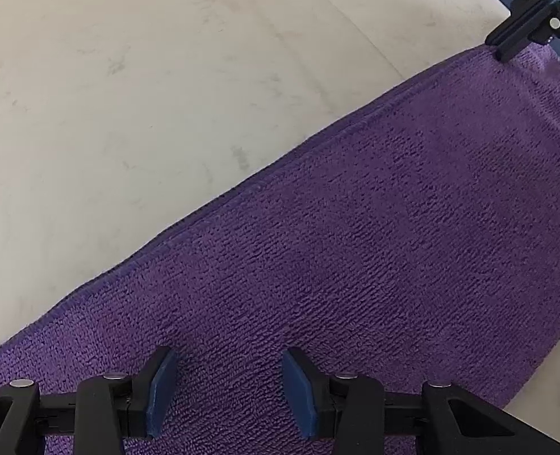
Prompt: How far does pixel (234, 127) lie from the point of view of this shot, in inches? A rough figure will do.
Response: The depth is 8 inches.

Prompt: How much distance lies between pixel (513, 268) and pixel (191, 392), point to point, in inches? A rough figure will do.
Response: That's roughly 6 inches.

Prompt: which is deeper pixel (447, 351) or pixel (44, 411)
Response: It's pixel (447, 351).

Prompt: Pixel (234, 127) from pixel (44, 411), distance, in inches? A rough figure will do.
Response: Just about 6 inches.

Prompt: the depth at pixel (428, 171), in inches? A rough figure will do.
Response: It's roughly 8 inches from the lens.

